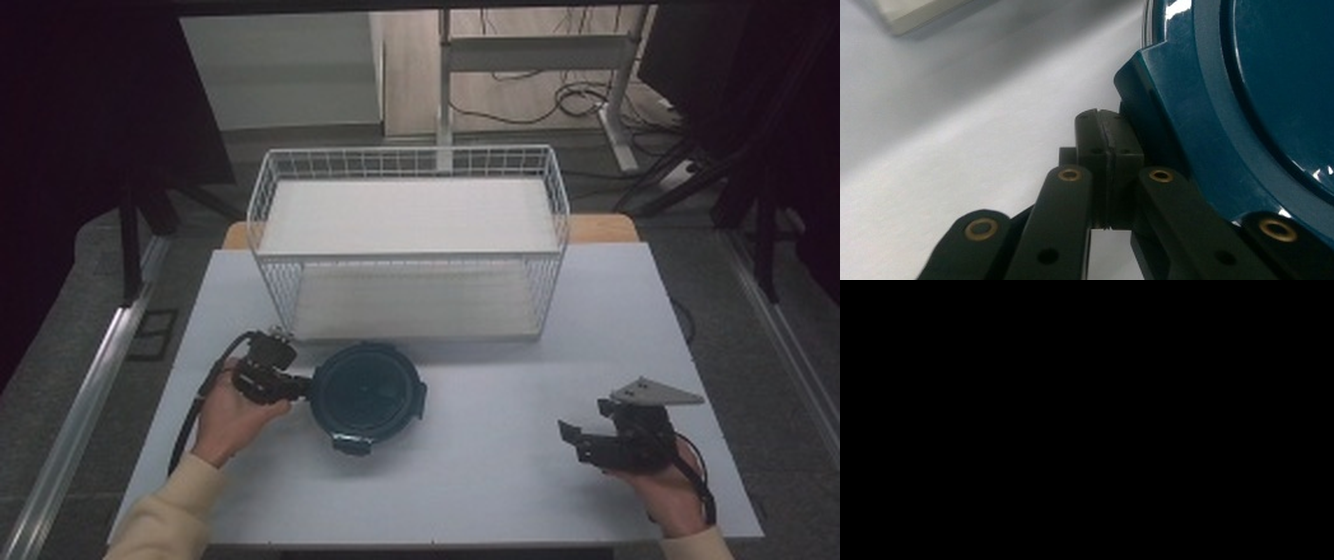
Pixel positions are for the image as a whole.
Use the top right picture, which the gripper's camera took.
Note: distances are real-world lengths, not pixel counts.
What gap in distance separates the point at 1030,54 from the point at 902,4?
0.195 feet

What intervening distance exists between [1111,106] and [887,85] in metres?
0.108

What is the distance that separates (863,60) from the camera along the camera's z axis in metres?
0.128

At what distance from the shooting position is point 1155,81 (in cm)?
8.5

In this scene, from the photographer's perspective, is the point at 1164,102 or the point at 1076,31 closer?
the point at 1164,102

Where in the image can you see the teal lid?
[1271, 83]

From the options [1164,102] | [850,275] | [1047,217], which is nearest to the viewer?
[1047,217]

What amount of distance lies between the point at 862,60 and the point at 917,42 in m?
0.027

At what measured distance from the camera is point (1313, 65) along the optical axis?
3.64 inches

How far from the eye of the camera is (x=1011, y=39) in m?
0.137

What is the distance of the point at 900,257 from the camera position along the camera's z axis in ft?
0.386

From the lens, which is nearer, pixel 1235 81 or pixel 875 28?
pixel 1235 81

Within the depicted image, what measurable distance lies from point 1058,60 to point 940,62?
0.189 ft

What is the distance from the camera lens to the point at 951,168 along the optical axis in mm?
126

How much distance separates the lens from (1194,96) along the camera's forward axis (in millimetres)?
86

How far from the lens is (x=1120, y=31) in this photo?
0.476 feet

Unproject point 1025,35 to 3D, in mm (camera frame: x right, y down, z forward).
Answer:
(-31, -53, 139)

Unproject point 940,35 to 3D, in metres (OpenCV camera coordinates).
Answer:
(-0.072, -0.051, 0.134)
